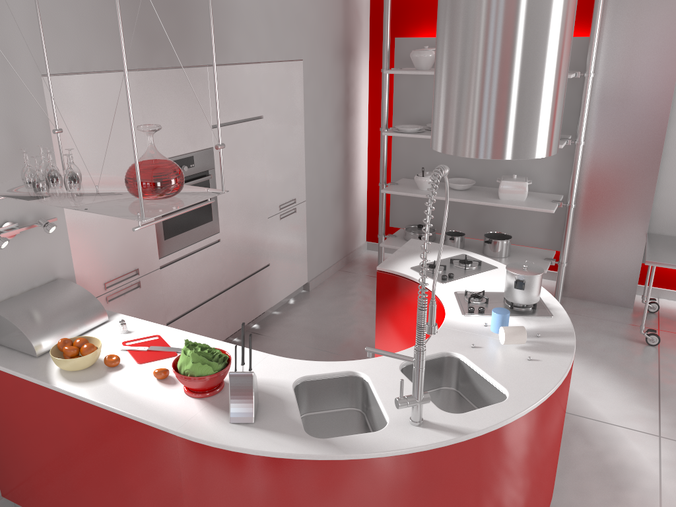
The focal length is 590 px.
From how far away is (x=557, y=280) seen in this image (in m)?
5.00

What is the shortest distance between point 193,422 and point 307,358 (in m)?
2.17

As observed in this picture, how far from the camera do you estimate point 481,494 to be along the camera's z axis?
86.3 inches

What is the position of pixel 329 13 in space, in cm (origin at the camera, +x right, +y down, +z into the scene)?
(-7, -204, 498)

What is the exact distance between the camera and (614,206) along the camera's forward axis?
4.86m

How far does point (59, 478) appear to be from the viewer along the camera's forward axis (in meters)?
2.56

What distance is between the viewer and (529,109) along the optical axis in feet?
8.80

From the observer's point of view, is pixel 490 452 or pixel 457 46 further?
pixel 457 46

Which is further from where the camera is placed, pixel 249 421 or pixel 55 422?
pixel 55 422

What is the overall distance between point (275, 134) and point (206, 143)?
2.72 ft

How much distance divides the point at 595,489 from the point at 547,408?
3.42 feet

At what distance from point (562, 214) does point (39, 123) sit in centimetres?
414

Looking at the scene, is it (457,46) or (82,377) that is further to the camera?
(457,46)

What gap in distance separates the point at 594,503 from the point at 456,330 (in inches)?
45.2

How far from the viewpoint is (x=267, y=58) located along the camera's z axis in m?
4.28

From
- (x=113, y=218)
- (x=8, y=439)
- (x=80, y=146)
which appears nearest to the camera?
(x=8, y=439)

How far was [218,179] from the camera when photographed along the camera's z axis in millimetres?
3989

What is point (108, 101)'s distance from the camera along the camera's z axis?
3.07 m

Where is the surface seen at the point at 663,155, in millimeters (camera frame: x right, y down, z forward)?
(2582, -777, 4640)

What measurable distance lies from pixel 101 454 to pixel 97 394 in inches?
10.2

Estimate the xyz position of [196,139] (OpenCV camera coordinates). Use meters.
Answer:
(-0.90, -0.72, 3.72)

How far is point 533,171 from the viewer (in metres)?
5.14

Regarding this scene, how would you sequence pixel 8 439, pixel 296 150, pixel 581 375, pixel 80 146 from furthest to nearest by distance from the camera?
pixel 296 150 → pixel 581 375 → pixel 80 146 → pixel 8 439
